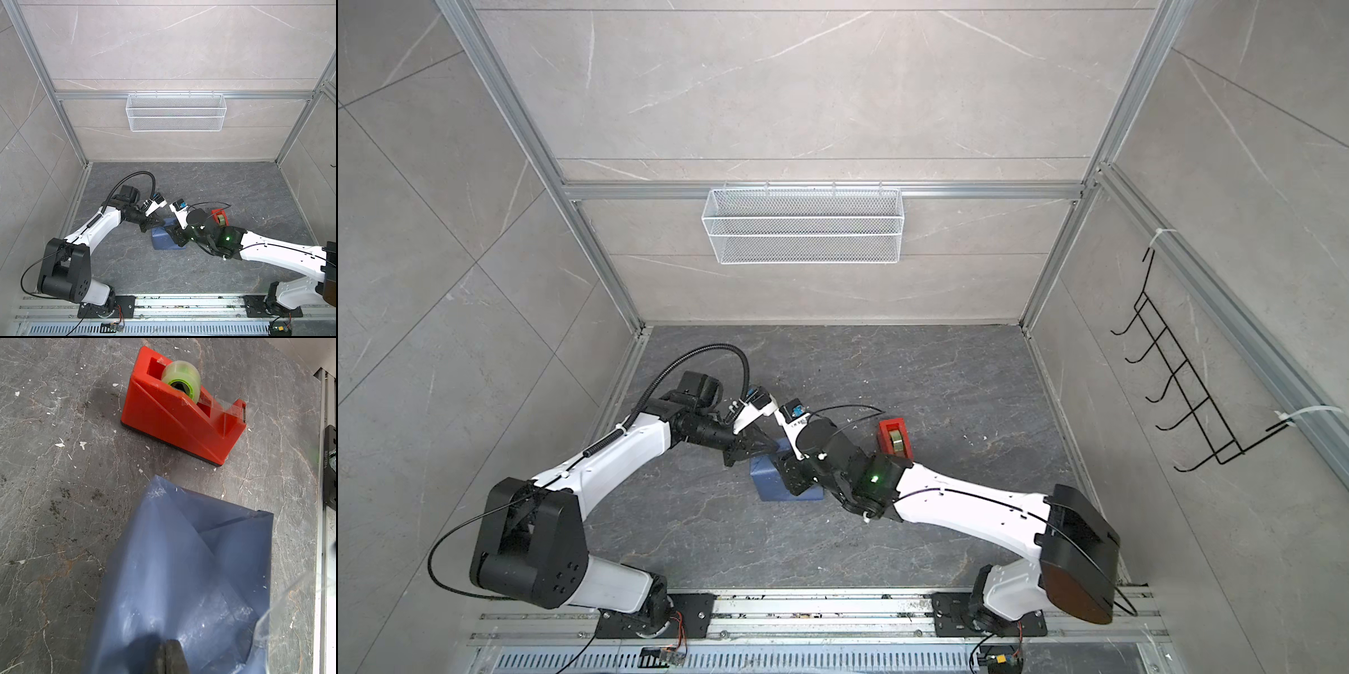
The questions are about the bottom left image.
For a straight-on approach to the red tape dispenser located at (178, 422), shift the end effector 0.016m right and 0.074m up.
To be in line with the wrapping paper located at (178, 561), the fingertips should slide 0.006m right.
Along the gripper's pointing direction, the red tape dispenser located at (178, 422) lies ahead of the fingertips by 0.238m.
Looking down the gripper's axis, the fingertips are behind the wrapping paper located at (178, 561) by 0.023m.
The gripper-frame vertical offset from the gripper line to the wrapping paper located at (178, 561) comes out to 0.030m up.
